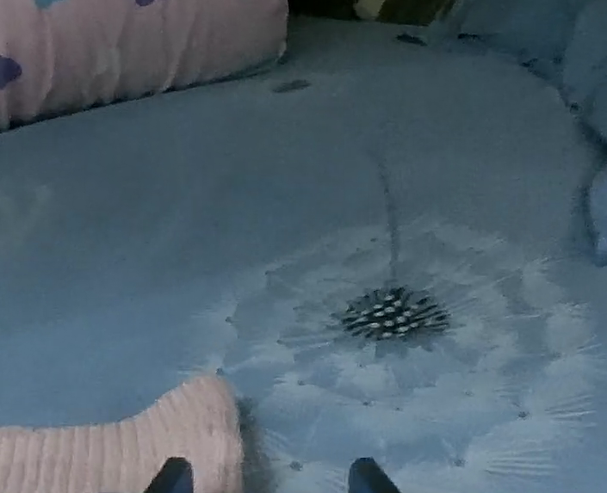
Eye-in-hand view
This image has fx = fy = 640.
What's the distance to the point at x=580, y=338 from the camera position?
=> The point at x=580, y=338 sits about 24.7 centimetres away.
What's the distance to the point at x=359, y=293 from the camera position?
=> The point at x=359, y=293 sits about 29.9 centimetres away.
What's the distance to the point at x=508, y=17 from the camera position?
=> The point at x=508, y=17 sits about 65.9 centimetres away.
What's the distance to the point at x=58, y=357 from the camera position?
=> The point at x=58, y=357 sits about 28.5 centimetres away.
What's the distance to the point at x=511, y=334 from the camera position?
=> The point at x=511, y=334 sits about 25.7 centimetres away.
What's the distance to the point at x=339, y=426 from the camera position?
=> The point at x=339, y=426 sits about 22.6 centimetres away.
